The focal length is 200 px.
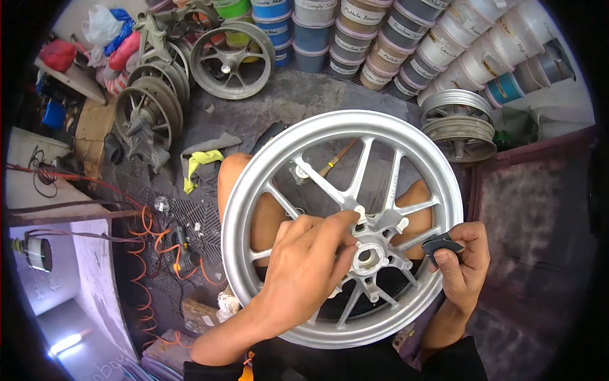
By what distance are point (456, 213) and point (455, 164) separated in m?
0.853

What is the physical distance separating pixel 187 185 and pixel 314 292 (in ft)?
2.604

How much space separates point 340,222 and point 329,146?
2.196 feet

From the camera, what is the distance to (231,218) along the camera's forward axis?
0.230 metres

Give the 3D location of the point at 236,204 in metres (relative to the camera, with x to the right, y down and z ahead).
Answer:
(-0.086, 0.020, 0.229)

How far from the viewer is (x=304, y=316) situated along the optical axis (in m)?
0.159

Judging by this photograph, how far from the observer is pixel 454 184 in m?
0.242

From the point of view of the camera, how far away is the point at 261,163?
22.8cm

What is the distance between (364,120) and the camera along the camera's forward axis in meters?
0.237

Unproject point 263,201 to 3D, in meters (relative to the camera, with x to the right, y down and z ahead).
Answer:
(-0.068, 0.022, 0.314)

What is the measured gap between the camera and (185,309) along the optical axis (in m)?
0.557

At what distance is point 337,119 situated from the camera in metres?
0.233

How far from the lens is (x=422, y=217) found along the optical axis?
1.083ft

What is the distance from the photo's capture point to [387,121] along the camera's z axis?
23.7 centimetres

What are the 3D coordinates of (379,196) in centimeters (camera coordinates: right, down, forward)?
(31.8, 3.9, 80.2)
